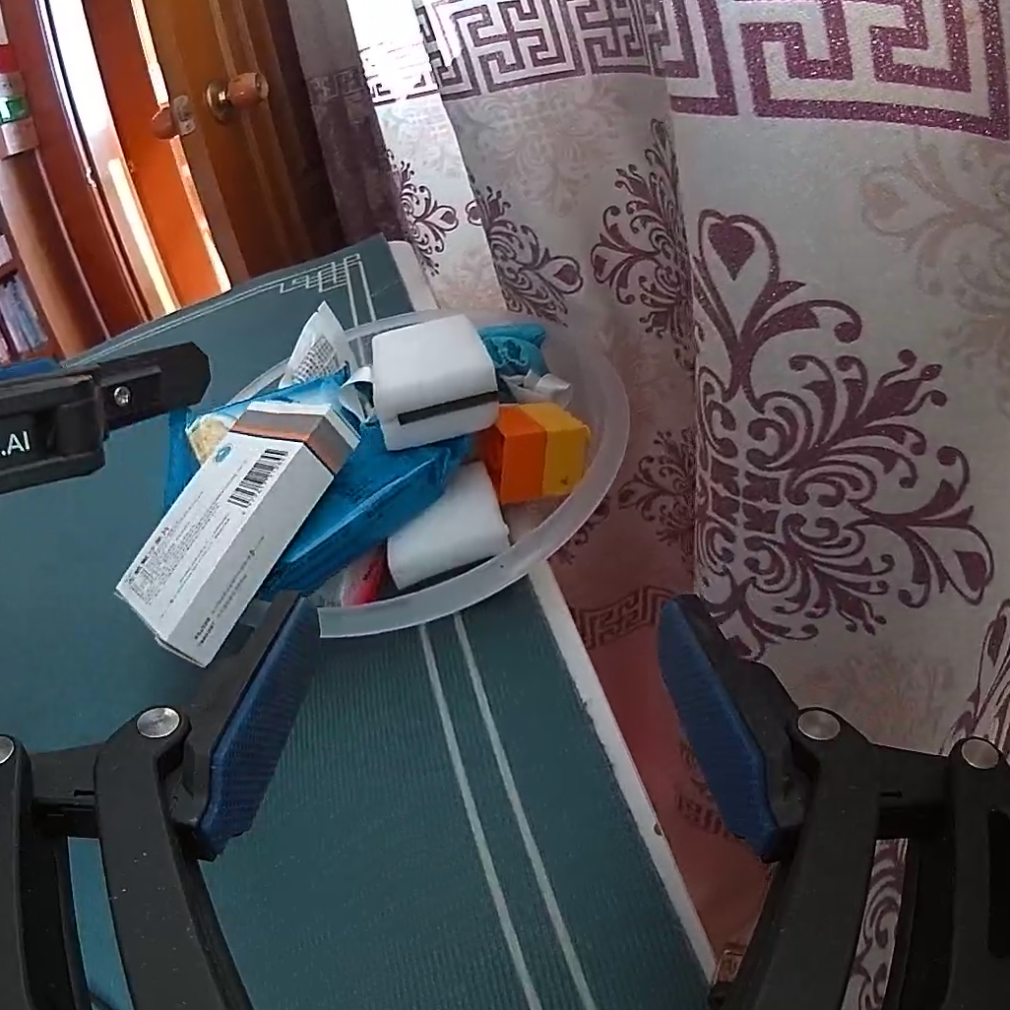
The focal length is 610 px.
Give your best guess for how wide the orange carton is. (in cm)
4.6cm.
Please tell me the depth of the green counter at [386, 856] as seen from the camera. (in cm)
16.1cm.
